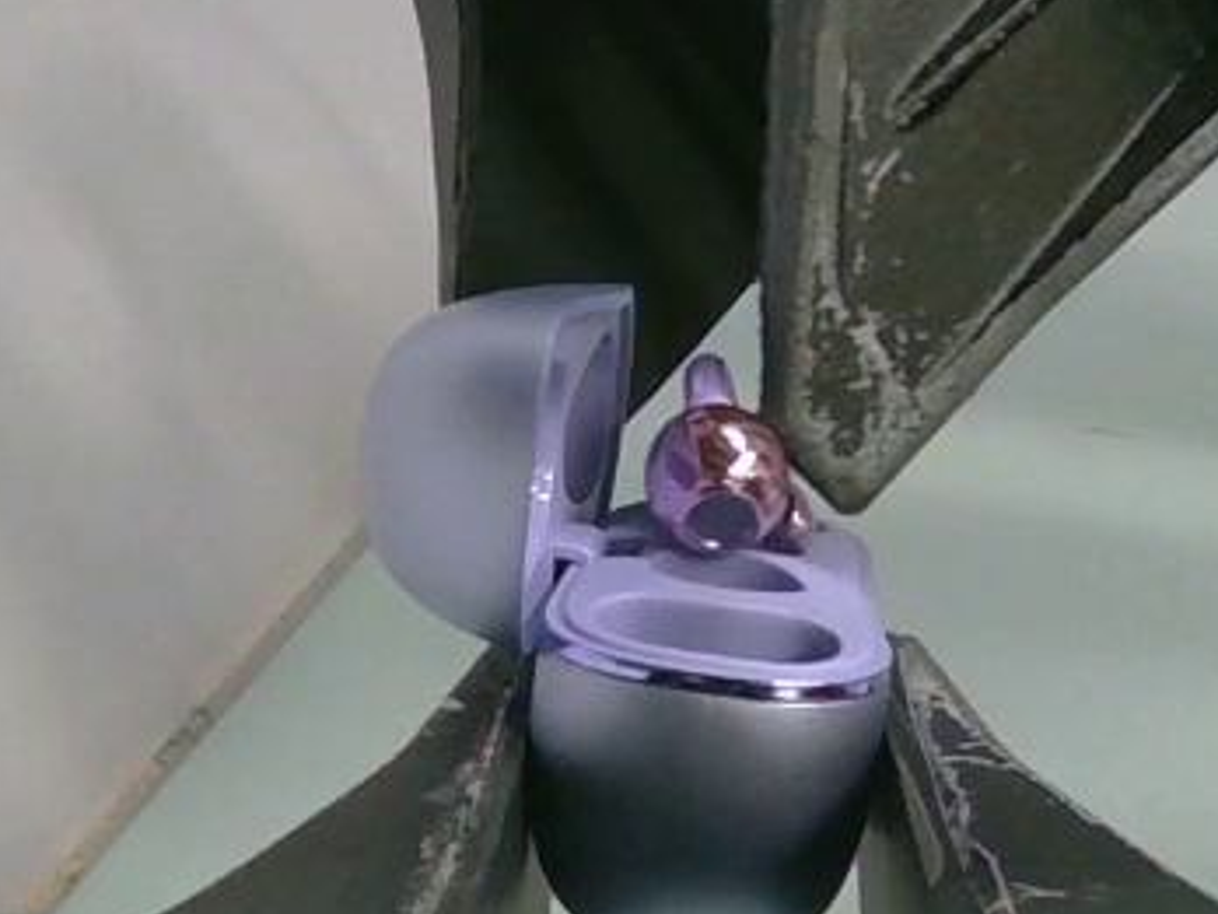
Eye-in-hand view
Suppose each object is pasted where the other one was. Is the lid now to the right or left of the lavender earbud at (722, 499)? Right
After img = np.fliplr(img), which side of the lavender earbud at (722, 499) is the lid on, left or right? Right
